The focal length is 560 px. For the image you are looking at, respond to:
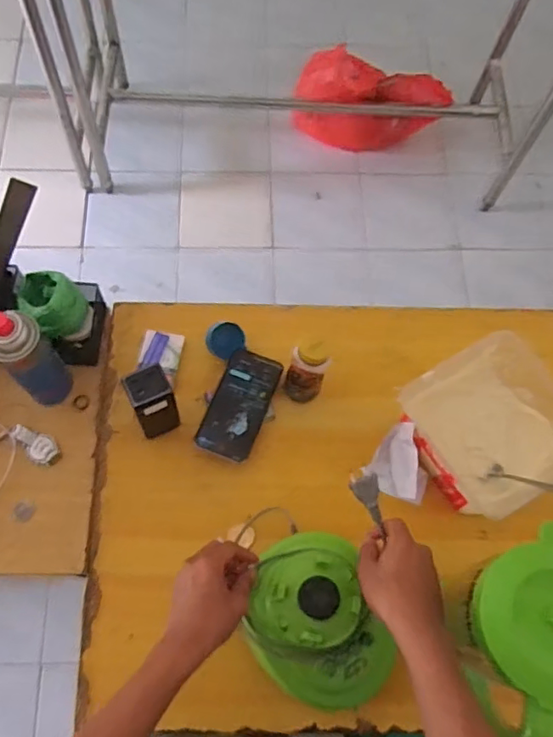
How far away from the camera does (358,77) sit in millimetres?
1631

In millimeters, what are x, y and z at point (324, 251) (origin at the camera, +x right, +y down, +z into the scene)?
(137, -340, 1709)

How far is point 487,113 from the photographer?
1.886 m

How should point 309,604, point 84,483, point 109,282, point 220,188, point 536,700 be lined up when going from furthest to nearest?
point 220,188, point 109,282, point 84,483, point 309,604, point 536,700

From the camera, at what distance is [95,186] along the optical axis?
5.783 ft

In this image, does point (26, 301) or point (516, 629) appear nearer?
point (516, 629)

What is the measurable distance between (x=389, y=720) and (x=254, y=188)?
1557mm

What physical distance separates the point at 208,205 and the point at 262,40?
0.758 metres

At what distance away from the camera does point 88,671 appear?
2.138 ft

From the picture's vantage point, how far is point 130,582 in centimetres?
69.9

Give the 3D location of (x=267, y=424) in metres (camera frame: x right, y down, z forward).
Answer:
(-0.015, 0.080, 0.794)

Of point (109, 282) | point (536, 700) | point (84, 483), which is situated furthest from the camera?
point (109, 282)

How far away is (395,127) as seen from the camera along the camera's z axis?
1.839 m

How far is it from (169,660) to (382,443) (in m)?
0.413

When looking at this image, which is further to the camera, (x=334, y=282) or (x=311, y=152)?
(x=311, y=152)

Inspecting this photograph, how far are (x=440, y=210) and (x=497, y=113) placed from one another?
1.111 ft

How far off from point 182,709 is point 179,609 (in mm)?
224

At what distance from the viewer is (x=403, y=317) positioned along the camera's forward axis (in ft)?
2.951

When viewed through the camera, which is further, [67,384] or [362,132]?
[362,132]

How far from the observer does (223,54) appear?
7.132 ft

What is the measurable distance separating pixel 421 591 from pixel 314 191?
1499 millimetres

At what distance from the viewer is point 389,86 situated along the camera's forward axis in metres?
1.764

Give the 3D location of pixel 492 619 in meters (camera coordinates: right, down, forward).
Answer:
(0.190, 0.224, 0.501)
